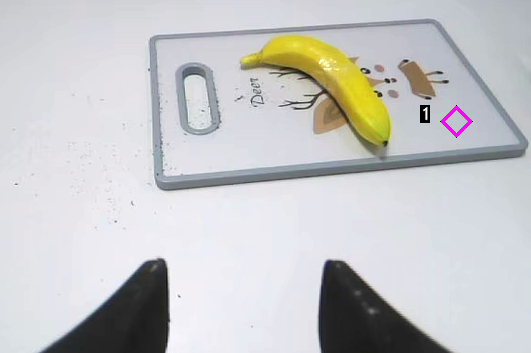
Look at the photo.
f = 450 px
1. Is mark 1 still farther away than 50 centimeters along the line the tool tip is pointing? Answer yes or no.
no
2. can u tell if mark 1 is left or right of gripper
right
